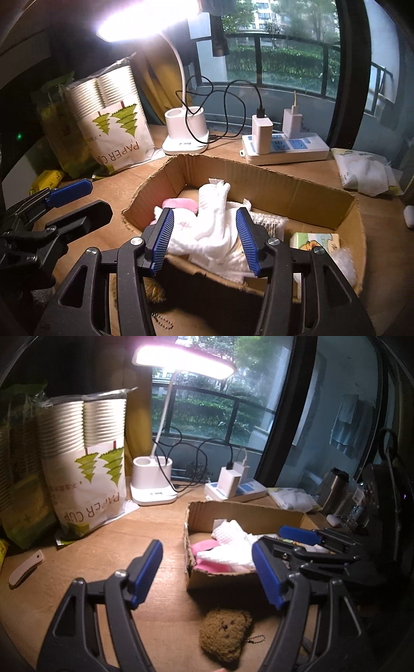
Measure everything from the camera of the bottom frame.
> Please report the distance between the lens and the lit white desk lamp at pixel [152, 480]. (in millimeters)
The camera is 335 mm from the lit white desk lamp at pixel [152, 480].
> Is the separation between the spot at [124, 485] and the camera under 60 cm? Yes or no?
Yes.
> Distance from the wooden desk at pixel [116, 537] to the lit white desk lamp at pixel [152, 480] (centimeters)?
Straight line: 15 cm.
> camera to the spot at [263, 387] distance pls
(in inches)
That's 16 in.
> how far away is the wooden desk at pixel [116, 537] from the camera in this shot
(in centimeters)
Its depth is about 23 cm.
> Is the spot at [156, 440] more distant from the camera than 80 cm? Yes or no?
No.
